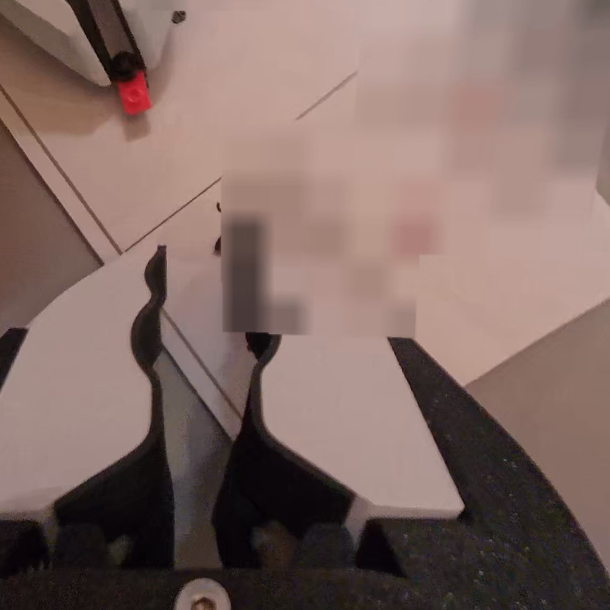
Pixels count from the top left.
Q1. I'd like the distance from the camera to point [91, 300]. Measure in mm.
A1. Looking through the camera, point [91, 300] is about 94 millimetres away.

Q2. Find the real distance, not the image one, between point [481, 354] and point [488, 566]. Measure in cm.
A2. A string stretched from point [481, 354] to point [488, 566] would measure 10.0 centimetres.

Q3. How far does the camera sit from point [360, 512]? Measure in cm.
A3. In this image, the depth of point [360, 512] is roughly 6.7 centimetres.

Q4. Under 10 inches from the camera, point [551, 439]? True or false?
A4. True

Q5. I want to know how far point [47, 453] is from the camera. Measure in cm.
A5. The estimated depth of point [47, 453] from the camera is 6.5 centimetres.

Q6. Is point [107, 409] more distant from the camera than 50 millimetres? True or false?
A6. True

